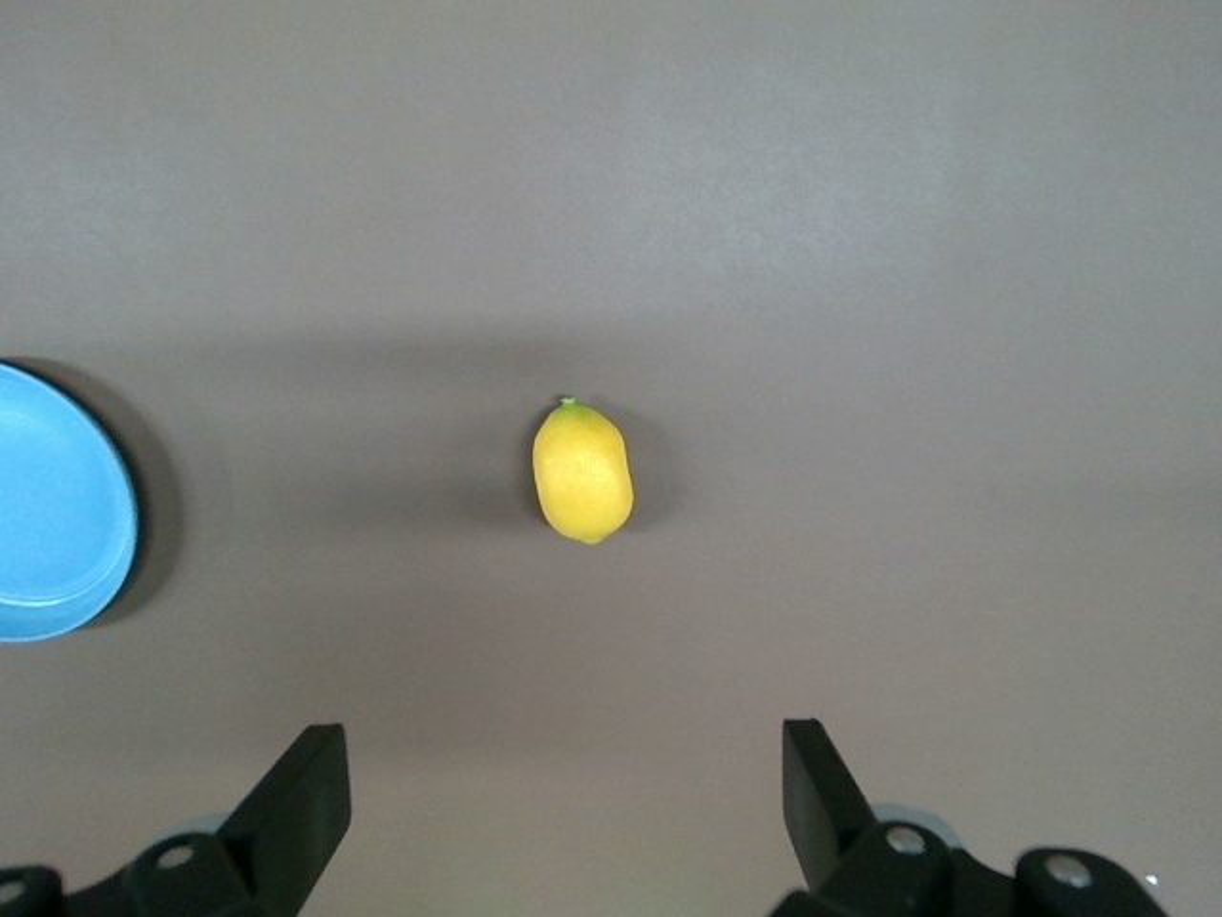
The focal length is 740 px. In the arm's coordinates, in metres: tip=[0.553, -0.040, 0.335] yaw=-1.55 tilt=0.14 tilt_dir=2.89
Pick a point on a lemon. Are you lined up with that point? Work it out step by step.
Lemon: at (583, 482)
Spot straight below the gripper: (609, 439)
Gap right in the picture ≈ -0.015 m
Gap up in the picture ≈ -0.023 m
Picture right, in the arm's axes = (cos(yaw), sin(yaw)) = (cos(-1.55), sin(-1.55)) = (0.021, -1.000)
Picture up, in the arm's axes = (-sin(yaw), cos(yaw)) = (1.000, 0.021)
Move = gap right × picture right + gap up × picture up = -0.015 × (0.021, -1.000) + (-0.023) × (1.000, 0.021) = (-0.023, 0.015) m
Goal = tip + move = (0.553, -0.040) + (-0.023, 0.015) = (0.530, -0.025) m
Distance to move = √((-0.023)² + 0.015²) = 0.027 m
Lined up (within 0.02 m)? 0.027 ≥ 0.02, so no
